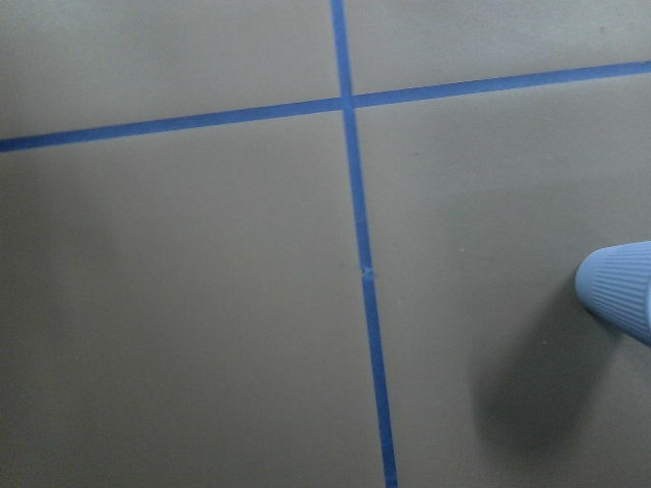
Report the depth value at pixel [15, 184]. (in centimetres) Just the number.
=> 37.4
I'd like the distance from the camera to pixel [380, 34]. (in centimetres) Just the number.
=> 37.0
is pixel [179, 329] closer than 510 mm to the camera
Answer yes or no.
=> Yes.
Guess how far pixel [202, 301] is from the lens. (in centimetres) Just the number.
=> 37.5
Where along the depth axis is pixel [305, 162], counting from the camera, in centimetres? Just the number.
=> 37.3
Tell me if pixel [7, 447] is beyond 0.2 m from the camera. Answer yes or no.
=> Yes.
